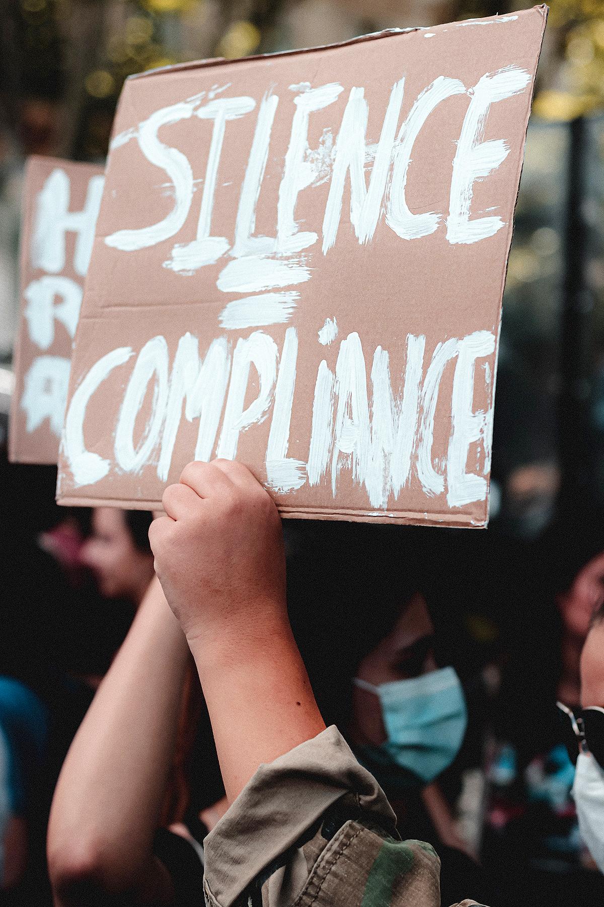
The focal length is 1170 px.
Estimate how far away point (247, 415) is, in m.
1.032
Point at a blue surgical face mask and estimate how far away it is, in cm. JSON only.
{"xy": [421, 722], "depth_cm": 130.8}
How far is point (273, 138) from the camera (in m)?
1.089
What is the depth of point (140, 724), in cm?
112.9
